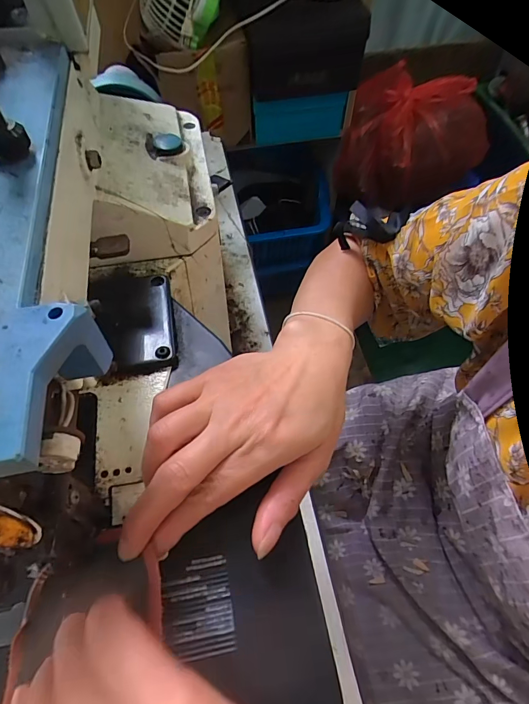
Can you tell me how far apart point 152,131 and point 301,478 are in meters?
0.32

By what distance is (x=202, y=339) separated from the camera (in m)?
0.28

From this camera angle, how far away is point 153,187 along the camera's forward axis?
0.31m

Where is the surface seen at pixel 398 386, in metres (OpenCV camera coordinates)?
(0.196, 0.050, 0.586)

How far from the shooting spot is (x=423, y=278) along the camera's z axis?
32.5cm

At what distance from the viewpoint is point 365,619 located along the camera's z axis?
47.4 cm

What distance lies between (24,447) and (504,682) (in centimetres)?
50.7

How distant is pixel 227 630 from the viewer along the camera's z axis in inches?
7.39

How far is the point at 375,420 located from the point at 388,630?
0.800 feet

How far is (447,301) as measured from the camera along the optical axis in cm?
30.5

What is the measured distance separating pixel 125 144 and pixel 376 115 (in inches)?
34.34

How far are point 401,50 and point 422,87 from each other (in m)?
0.44

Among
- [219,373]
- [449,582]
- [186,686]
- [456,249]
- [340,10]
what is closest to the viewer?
[186,686]

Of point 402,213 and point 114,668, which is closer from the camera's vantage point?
point 114,668

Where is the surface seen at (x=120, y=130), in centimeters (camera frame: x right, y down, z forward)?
(-12.0, -18.5, 33.4)

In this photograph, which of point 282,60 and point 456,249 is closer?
point 456,249

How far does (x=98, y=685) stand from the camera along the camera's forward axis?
133mm

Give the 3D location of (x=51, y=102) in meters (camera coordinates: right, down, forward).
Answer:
(-0.116, -0.136, 0.217)

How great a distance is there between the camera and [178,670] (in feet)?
0.43

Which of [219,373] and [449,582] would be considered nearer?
[219,373]

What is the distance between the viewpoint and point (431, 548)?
0.46m

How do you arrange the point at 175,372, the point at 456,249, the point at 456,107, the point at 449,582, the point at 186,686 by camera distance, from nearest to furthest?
the point at 186,686
the point at 175,372
the point at 456,249
the point at 449,582
the point at 456,107

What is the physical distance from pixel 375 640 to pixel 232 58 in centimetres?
105.3
